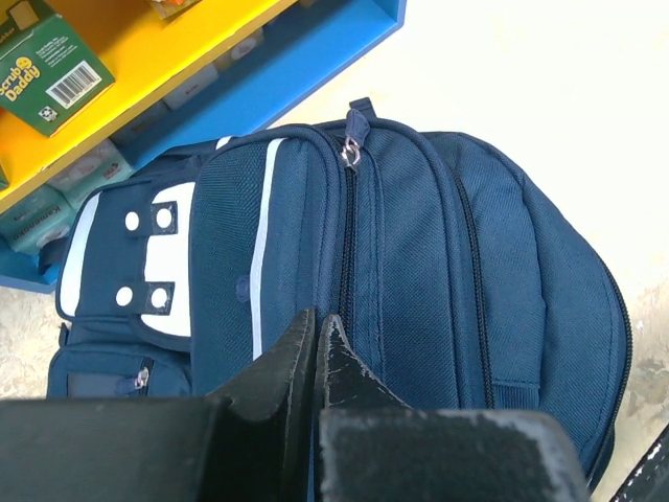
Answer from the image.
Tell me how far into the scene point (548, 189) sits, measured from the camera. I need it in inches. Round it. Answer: Roughly 17 in.
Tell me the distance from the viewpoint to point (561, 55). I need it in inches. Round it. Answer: Roughly 18 in.
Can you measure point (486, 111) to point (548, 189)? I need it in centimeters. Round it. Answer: Roughly 11 cm.
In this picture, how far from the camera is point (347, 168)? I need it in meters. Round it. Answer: Roughly 0.17 m.
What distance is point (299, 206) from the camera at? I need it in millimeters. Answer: Roughly 172 mm.
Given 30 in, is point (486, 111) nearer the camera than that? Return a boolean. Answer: True
